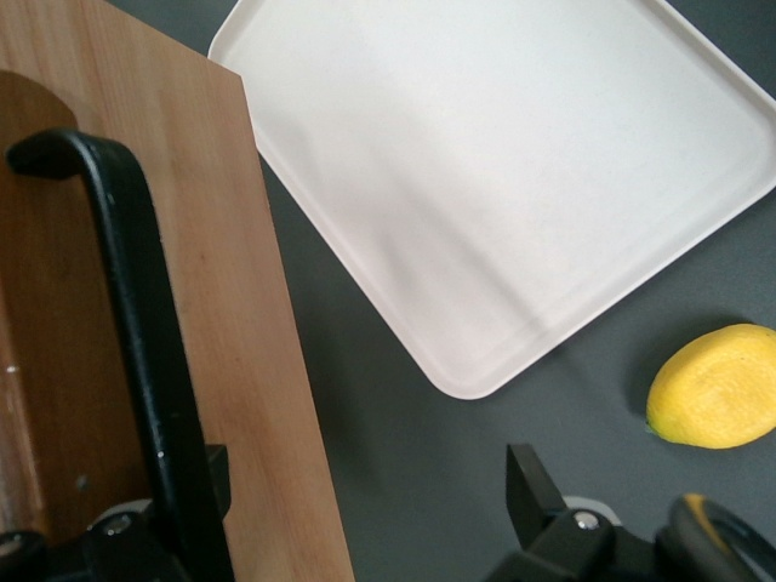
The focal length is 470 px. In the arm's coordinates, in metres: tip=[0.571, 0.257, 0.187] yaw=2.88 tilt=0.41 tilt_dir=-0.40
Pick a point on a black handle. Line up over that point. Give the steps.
Black handle: pixel (187, 521)
Where the gripper would land: (494, 343)
Gap right in the picture ~ -0.017 m
Gap up in the picture ~ 0.003 m
Picture right, in the arm's axes = (cos(yaw), sin(yaw)) = (cos(2.88), sin(2.88)) = (-0.966, 0.259)
Picture up, in the arm's axes = (-sin(yaw), cos(yaw)) = (-0.259, -0.966)
Move = gap right * picture right + gap up * picture up = -0.017 * (-0.966, 0.259) + 0.003 * (-0.259, -0.966) = (0.016, -0.007) m
Goal = tip + move = (0.571, 0.257) + (0.016, -0.007) = (0.587, 0.250) m
Distance to move = sqrt(0.016**2 + (-0.007)**2) = 0.017 m
Lined up before moving (within 0.02 m)? 0.017 < 0.02, so yes
